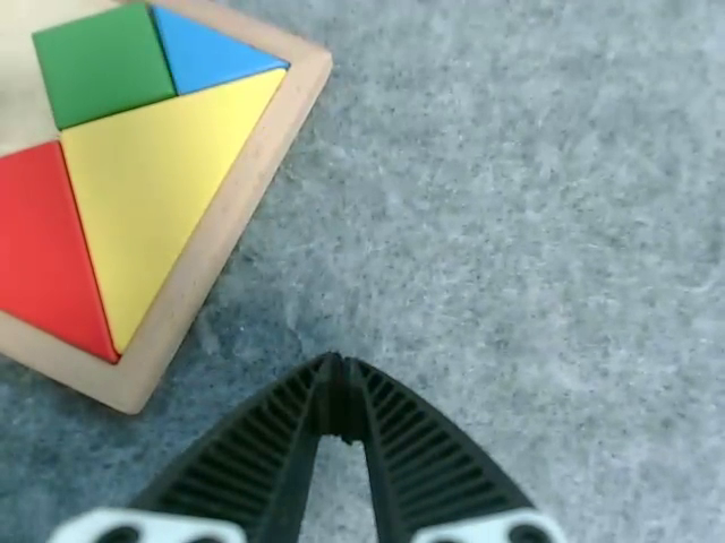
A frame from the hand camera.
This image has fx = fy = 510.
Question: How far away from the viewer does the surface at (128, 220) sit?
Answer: ~141 millimeters

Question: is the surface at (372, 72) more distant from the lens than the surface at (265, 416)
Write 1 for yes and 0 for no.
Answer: 1

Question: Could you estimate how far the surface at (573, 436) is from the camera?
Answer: ~140 millimeters

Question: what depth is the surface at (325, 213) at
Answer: ~153 millimeters

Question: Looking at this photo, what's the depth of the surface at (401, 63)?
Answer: ~167 millimeters

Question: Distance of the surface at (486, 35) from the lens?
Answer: ~172 millimeters

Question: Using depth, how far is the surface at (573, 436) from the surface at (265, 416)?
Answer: ~87 millimeters

